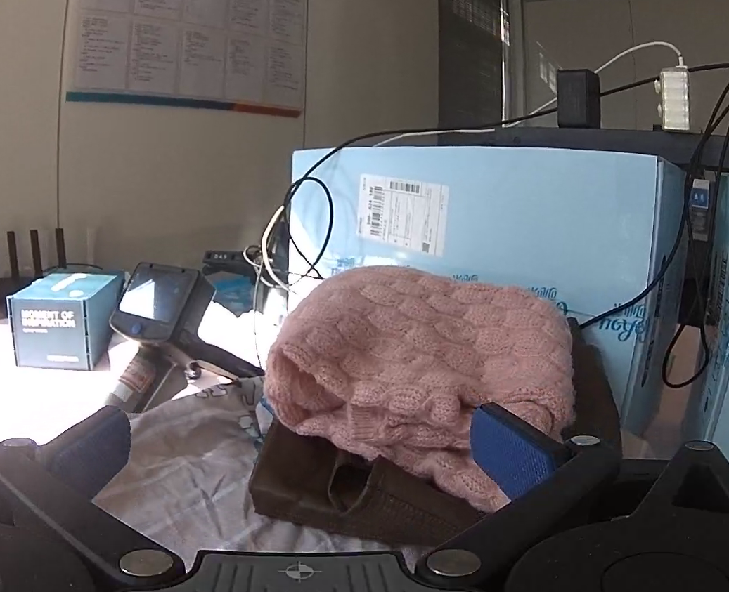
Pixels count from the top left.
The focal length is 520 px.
Q: Give me the depth of the spot at pixel column 298, row 279. (Unit: m) Round it.
A: 0.7
Q: In three-dimensional space, how far apart are the spot at pixel column 298, row 279 and the spot at pixel column 446, row 112? (Unit: m) Round it.
A: 3.1
Q: Could you work out the distance between the spot at pixel column 3, row 498 and the spot at pixel column 169, row 420? (Unit: m) Round it.
A: 0.4
Q: Camera-to-spot at pixel column 31, row 27 range? (Unit: m) Round it.
A: 1.4
Q: Depth to the spot at pixel column 110, row 170, please. (Unit: m) Round it.
A: 1.8
Q: Camera-to-spot at pixel column 169, row 420 range? (Unit: m) Round it.
A: 0.4
